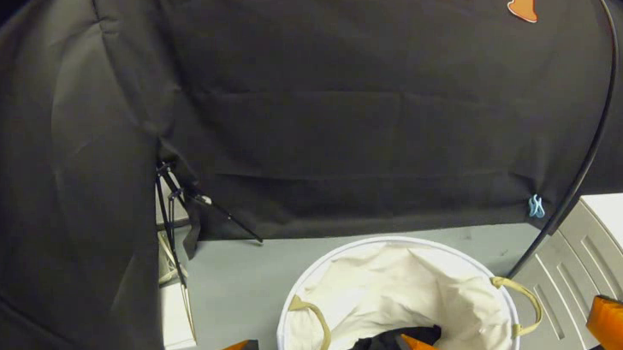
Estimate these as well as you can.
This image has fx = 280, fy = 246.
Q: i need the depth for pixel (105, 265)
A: 552 millimeters
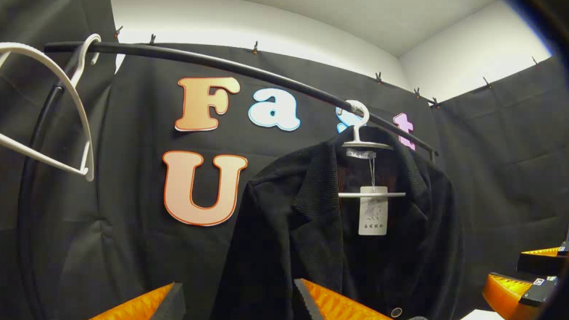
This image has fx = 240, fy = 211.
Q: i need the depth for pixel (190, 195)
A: 862 millimeters
